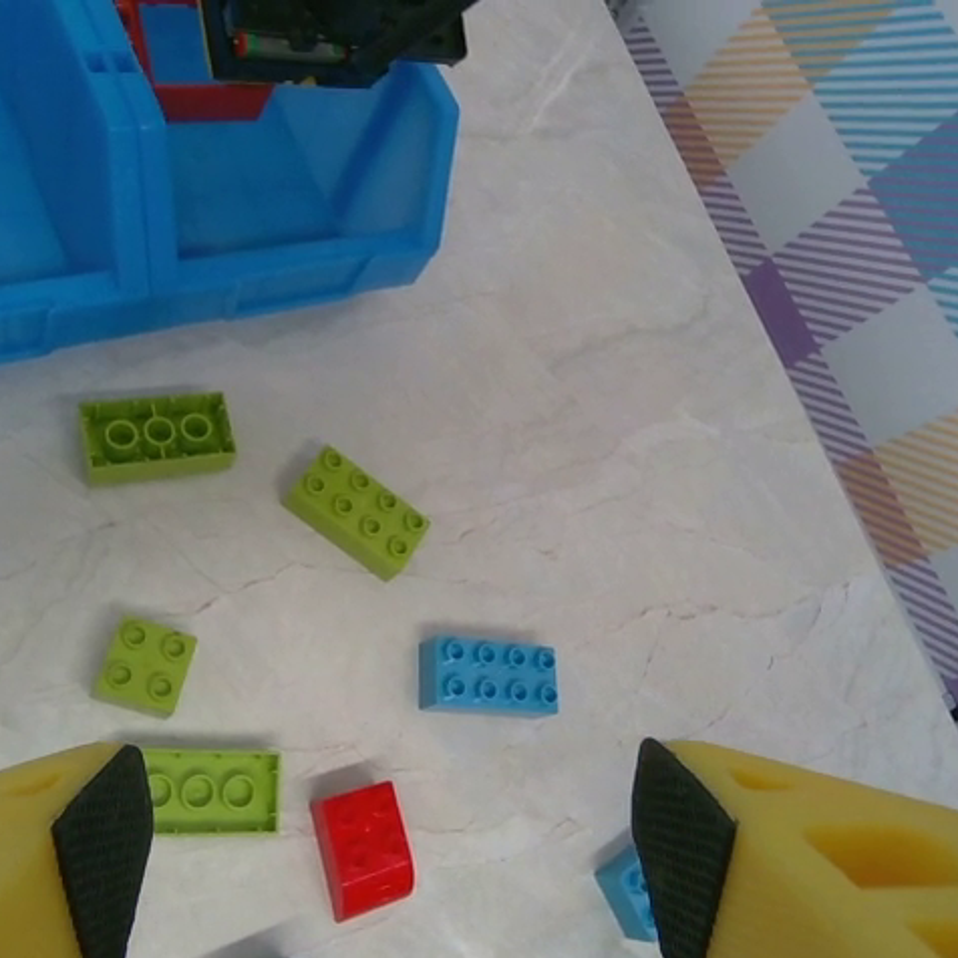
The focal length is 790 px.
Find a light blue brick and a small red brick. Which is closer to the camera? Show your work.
Light blue brick: at (488, 675), depth ≈ 36.2 cm
Small red brick: at (361, 848), depth ≈ 31.1 cm
Depths: 31.1 < 36.2
Closer: small red brick
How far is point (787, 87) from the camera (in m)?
0.610
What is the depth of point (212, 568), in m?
0.351
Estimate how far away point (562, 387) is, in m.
0.477
